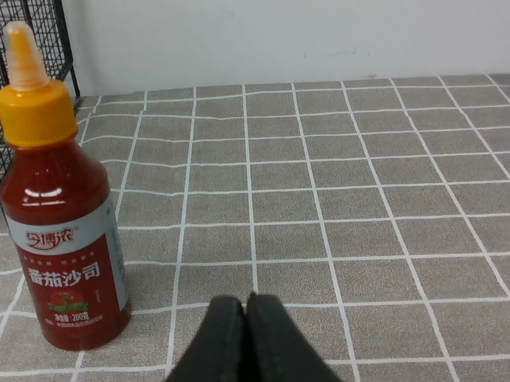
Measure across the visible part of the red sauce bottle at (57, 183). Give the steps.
Real size ≈ 5.2 cm
Edge pixels: (0, 202), (104, 168)
Size in the image = √((104 - 0)² + (202 - 168)²) = 109 px
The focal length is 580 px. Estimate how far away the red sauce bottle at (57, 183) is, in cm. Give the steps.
Distance from the camera = focal length × real size / size in the image = 580 × 5.2 / 109 = 27.7 cm
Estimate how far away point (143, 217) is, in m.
0.42
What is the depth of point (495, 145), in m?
0.49
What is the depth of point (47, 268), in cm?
29.2
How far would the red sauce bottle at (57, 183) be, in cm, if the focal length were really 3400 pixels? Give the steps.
Distance from the camera = focal length × real size / size in the image = 3400 × 5.2 / 109 = 162.2 cm
